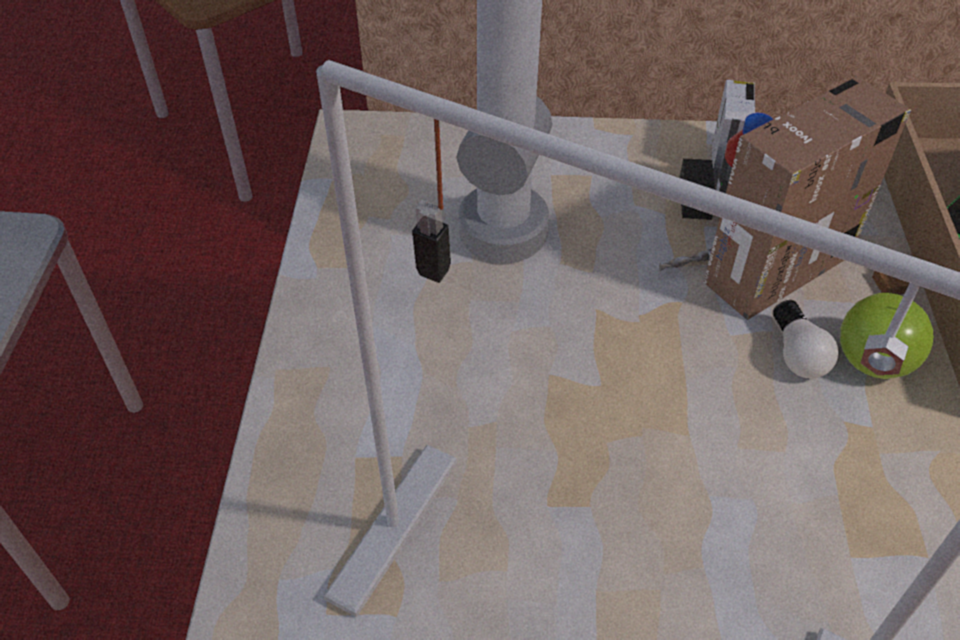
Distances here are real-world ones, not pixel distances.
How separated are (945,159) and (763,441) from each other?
46.5cm

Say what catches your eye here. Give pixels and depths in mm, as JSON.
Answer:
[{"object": "nut", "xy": [880, 361], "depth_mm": 425}, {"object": "box", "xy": [806, 181], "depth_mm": 847}]

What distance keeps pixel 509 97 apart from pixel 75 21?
7.010 ft

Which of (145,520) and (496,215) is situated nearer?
(496,215)

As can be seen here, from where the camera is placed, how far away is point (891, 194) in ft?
3.55

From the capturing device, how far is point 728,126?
3.421 feet

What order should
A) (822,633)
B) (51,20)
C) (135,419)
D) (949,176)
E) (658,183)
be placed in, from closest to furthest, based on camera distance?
1. (658,183)
2. (822,633)
3. (949,176)
4. (135,419)
5. (51,20)

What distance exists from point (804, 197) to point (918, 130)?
36.3 centimetres

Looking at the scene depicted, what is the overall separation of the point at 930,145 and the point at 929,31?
16.32 inches

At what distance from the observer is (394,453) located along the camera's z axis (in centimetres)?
87.2

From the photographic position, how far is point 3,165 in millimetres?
2243

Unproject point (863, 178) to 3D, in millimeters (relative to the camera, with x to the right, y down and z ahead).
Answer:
(355, -131, 914)

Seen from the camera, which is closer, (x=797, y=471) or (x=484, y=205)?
(x=797, y=471)

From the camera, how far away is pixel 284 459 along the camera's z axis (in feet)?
2.85

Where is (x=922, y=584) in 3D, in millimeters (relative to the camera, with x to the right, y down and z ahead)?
(232, 139, 517)

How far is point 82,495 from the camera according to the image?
5.548ft

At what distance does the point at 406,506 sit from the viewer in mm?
824

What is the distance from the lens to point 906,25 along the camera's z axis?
56.89 inches
